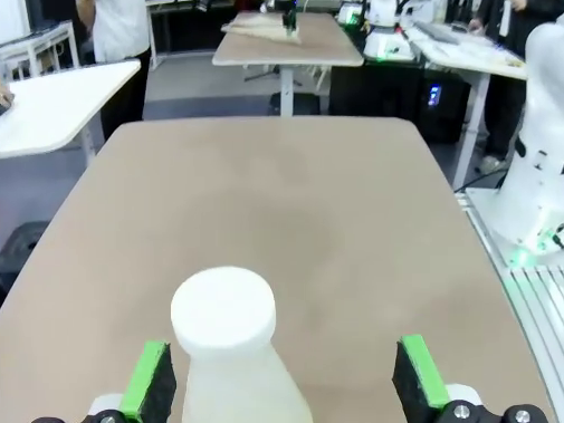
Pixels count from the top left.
Query: Report the depth difference of the point at <139, 260> with respect to the flask located at <233, 377>.
A: 0.137 m B: 0.274 m
Result: B: 0.274 m
Query: Report the depth difference of the point at <443, 162> with respect to the point at <273, 367>.
A: 2.178 m B: 4.396 m C: 0.534 m D: 1.079 m
Result: A: 2.178 m
Query: Report the depth difference of the point at <196, 57> with respect to the point at <20, 53>.
A: 1.496 m B: 0.794 m
Result: A: 1.496 m
